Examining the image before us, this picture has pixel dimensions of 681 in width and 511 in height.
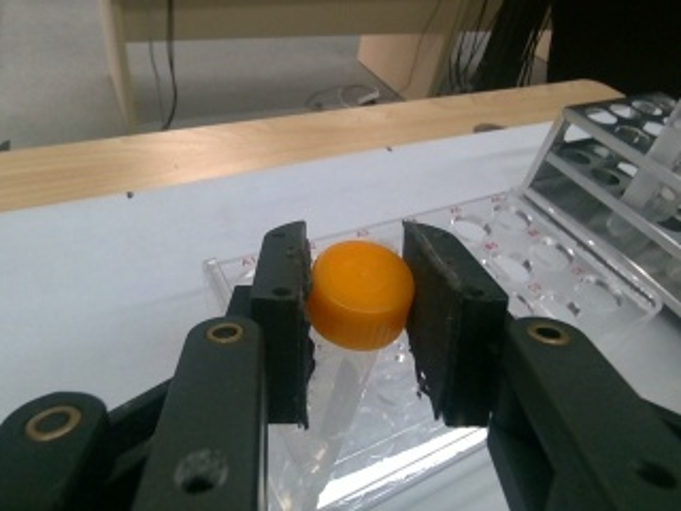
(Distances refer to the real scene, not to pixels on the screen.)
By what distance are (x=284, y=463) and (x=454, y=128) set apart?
420 millimetres

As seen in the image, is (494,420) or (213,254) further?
(213,254)

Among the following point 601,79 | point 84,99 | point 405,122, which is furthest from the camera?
point 84,99

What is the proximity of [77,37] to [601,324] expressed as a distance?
257.2 centimetres

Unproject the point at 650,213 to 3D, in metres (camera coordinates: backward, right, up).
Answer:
(-0.280, 0.179, 0.024)

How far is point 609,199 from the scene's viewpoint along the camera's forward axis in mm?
292

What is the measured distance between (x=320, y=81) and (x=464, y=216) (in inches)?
80.23

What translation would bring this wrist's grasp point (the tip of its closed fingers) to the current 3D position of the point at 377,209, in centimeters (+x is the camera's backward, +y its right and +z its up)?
(-20.2, 2.2, 3.7)

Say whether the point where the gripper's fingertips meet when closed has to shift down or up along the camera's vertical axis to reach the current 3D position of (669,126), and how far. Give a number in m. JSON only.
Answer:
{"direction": "up", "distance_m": 0.076}

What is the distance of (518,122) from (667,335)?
288 millimetres

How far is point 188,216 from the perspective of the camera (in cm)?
27.8

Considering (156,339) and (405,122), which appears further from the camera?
(405,122)

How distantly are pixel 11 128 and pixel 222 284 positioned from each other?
5.826 ft

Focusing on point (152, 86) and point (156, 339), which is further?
point (152, 86)

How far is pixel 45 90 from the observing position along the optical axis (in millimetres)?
1701

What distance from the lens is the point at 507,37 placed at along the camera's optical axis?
4.571 feet

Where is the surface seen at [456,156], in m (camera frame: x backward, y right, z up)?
(-0.382, 0.094, 0.081)

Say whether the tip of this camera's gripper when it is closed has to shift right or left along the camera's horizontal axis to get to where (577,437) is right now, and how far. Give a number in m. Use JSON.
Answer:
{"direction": "right", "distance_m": 0.024}

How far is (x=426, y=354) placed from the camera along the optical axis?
88 mm

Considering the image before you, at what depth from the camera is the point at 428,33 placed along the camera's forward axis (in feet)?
5.55

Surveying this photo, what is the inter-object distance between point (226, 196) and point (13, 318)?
0.458 feet

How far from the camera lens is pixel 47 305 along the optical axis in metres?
0.21

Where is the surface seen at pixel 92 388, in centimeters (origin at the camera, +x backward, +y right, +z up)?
(-19.0, -10.6, -5.7)

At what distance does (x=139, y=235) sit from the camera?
259mm

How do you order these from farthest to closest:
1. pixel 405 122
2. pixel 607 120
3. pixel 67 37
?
pixel 67 37 → pixel 405 122 → pixel 607 120

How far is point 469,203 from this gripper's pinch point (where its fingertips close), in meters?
0.12

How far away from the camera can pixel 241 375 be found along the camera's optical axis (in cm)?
6.1
